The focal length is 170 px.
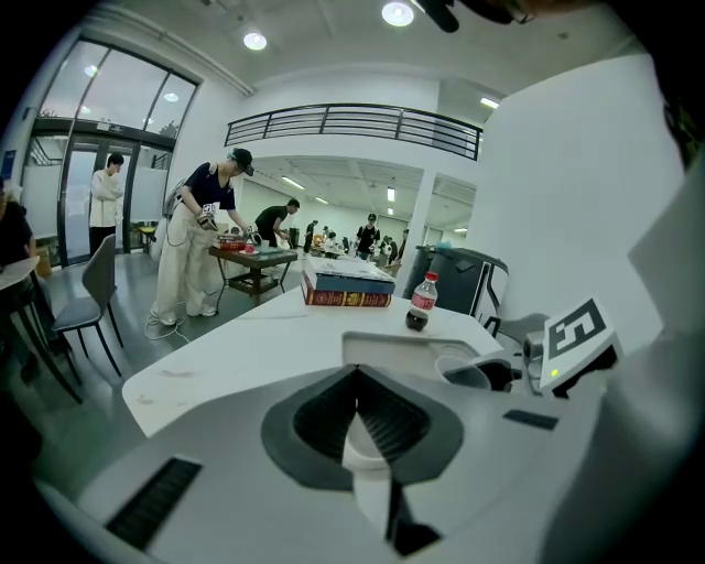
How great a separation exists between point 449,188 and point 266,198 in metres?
5.472

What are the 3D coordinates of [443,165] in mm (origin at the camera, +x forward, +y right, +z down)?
(2196, 1477, -1953)

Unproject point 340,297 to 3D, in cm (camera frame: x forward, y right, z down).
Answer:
(46.4, -3.6, 4.0)

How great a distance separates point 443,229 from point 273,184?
568.9 cm

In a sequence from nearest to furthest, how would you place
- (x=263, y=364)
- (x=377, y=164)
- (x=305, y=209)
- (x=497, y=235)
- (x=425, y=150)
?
(x=263, y=364), (x=497, y=235), (x=425, y=150), (x=377, y=164), (x=305, y=209)

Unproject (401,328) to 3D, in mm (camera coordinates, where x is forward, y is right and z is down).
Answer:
(419, 126, 118)

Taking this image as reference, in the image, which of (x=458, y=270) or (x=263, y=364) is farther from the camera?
(x=458, y=270)

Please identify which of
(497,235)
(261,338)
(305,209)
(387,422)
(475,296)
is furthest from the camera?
(305,209)

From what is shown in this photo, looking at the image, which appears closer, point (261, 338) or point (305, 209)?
point (261, 338)

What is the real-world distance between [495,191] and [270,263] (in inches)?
108.58

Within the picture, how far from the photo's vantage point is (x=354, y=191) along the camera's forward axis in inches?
176.38

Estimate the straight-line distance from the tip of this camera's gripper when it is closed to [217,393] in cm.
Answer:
19.7

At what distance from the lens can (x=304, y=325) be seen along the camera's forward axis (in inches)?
13.58

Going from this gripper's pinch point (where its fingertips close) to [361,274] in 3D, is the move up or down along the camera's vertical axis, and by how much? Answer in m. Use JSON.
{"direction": "up", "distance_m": 0.081}

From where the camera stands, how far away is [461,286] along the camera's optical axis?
1.194 meters

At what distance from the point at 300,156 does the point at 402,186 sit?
251.9 cm

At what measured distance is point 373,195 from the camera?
4394 mm

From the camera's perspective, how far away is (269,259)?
1.193 meters

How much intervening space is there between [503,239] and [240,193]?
6.278 m

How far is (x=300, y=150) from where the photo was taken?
2693 millimetres

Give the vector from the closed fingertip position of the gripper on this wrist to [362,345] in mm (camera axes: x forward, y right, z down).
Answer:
(189, 9, 62)

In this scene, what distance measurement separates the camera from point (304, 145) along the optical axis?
2654 millimetres

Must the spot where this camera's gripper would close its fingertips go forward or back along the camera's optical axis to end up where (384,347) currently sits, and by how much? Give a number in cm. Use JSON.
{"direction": "forward", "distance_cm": 19.4}

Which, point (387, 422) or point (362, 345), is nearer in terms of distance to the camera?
point (387, 422)

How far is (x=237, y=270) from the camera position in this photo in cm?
281.1

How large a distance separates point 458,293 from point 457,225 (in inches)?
161.61

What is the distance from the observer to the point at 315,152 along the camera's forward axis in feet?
8.668
